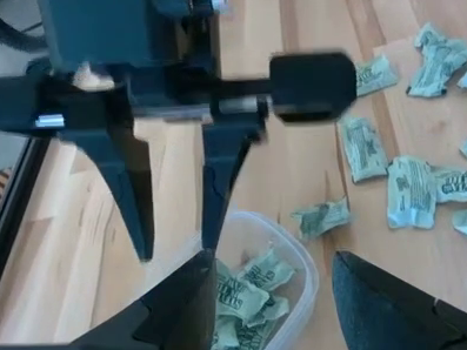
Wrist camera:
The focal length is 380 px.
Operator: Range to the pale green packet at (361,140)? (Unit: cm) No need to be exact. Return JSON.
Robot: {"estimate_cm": 30}
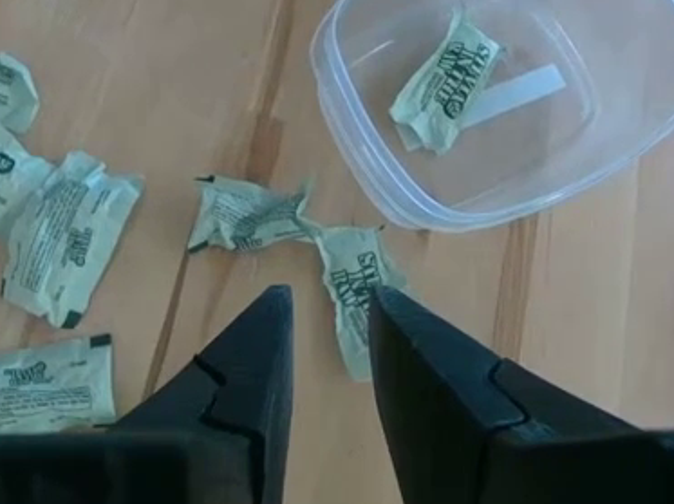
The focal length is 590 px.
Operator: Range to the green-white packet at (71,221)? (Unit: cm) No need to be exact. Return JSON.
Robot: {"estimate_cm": 19}
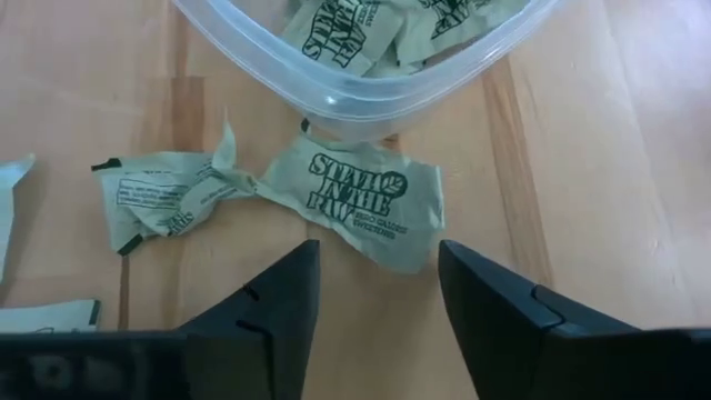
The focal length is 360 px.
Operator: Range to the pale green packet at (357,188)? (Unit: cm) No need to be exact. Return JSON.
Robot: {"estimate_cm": 11}
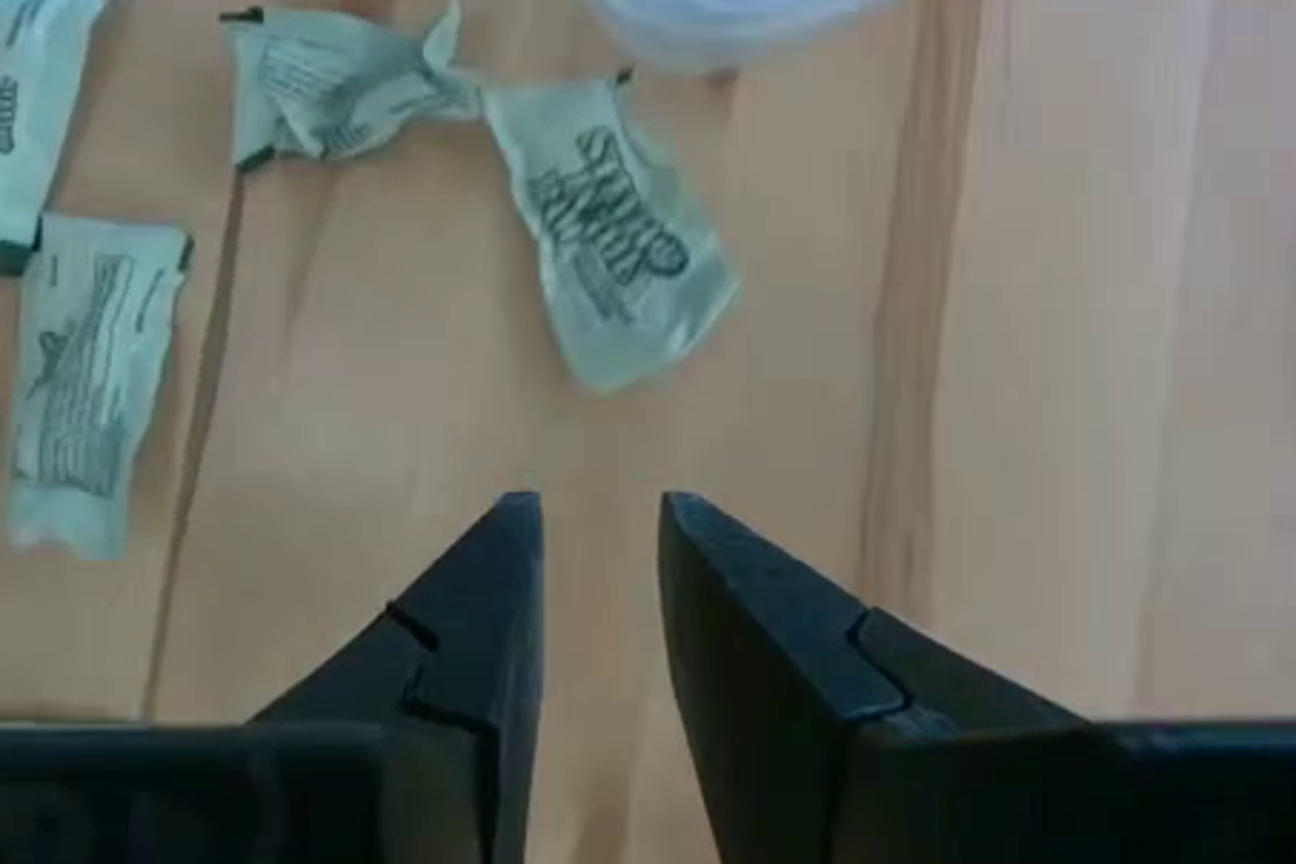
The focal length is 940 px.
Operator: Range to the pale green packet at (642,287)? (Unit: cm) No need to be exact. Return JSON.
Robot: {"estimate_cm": 16}
